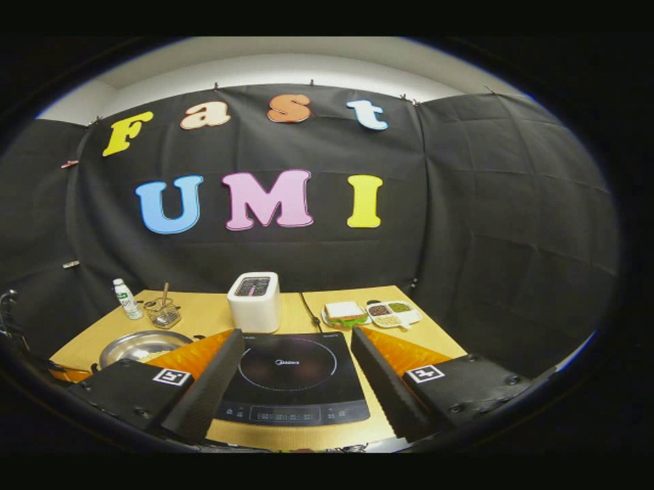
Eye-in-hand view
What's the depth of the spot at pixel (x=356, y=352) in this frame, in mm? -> The camera is 124 mm from the spot at pixel (x=356, y=352).
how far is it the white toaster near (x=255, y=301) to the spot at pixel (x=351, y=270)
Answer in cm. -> About 53.6 cm apart.
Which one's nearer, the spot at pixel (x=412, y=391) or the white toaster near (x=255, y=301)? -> The nearer one is the spot at pixel (x=412, y=391).
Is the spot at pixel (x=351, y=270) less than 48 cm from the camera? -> No
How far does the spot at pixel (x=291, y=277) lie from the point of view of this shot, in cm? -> The spot at pixel (x=291, y=277) sits about 85.9 cm away.
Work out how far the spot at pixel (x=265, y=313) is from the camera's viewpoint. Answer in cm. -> Estimated at 47.5 cm.
